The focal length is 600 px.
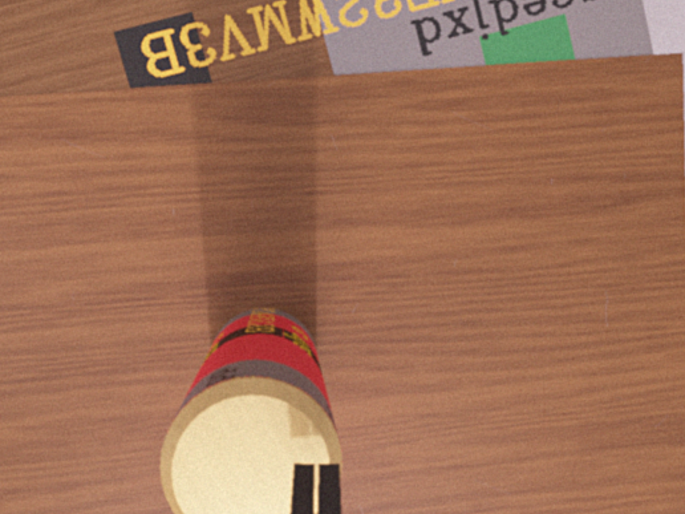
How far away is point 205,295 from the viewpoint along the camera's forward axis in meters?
0.298

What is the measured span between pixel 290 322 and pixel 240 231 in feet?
0.178

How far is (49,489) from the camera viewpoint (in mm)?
297

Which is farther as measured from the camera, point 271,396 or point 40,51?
point 40,51

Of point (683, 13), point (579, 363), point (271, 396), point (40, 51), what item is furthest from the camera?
point (683, 13)

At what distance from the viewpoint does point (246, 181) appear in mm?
296

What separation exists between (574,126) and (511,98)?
3.6 cm

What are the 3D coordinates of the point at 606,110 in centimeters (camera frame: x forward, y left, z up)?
(31.1, -13.5, 7.4)

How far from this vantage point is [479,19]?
30.2 centimetres

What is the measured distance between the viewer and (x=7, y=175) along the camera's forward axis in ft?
0.931

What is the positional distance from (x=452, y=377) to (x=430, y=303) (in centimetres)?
4.1

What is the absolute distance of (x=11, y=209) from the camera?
285 millimetres

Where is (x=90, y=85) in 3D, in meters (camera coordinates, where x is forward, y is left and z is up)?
(0.285, 0.121, 0.082)

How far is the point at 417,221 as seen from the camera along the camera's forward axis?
30.6 centimetres

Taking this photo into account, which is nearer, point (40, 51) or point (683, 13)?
point (40, 51)

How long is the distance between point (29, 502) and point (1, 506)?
0.045ft

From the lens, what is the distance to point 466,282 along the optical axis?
0.311 metres
